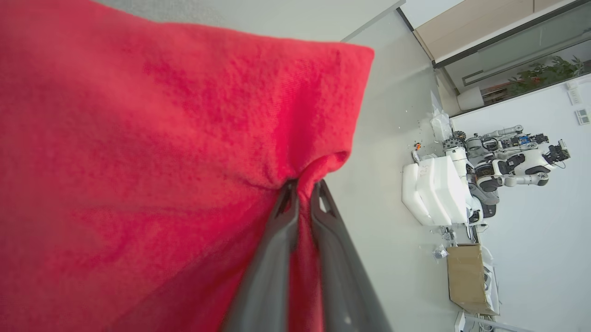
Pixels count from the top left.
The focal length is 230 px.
Find the distance between the spot at <509, 56> and the camera. In m, please.
Answer: 3.17
Distance of the spot at <517, 61> from camera < 8m? Return a boolean.
Answer: True
What's the distance to the spot at <520, 52> from the camera position? In m, please.
Answer: 3.09
